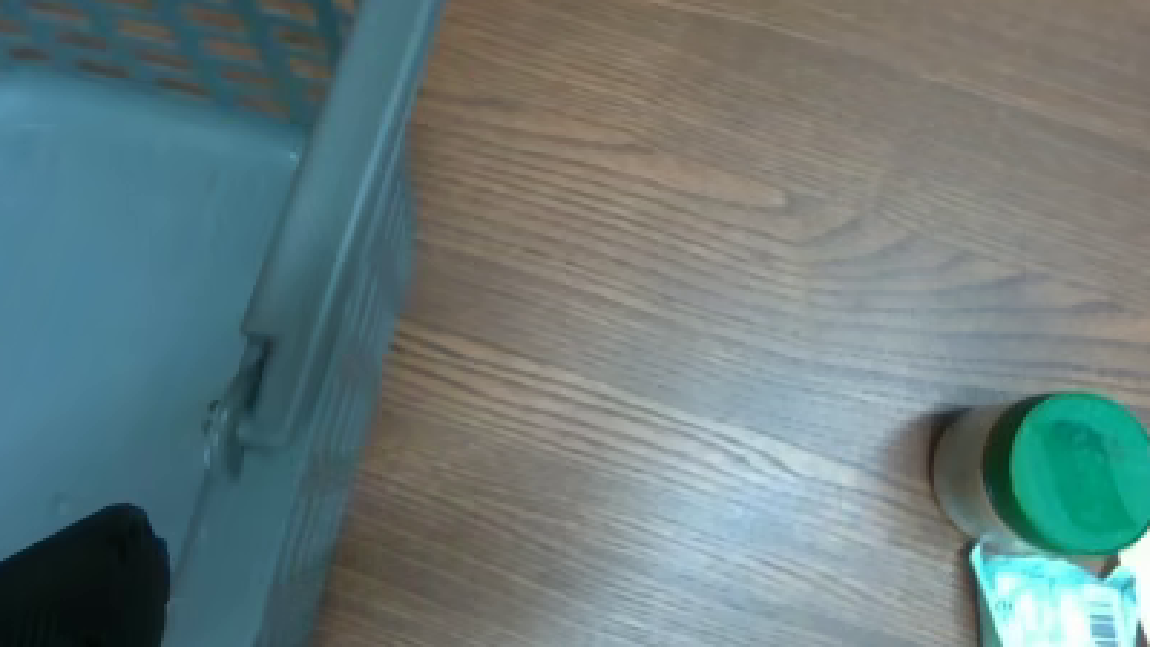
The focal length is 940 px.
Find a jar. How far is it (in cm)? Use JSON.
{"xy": [1045, 461], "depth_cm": 37.6}
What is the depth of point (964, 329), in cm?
47.6
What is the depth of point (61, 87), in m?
0.42
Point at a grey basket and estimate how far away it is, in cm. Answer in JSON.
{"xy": [87, 27], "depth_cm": 37.8}
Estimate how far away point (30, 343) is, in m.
0.40
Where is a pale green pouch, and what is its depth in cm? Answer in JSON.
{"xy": [1056, 613], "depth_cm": 42.0}
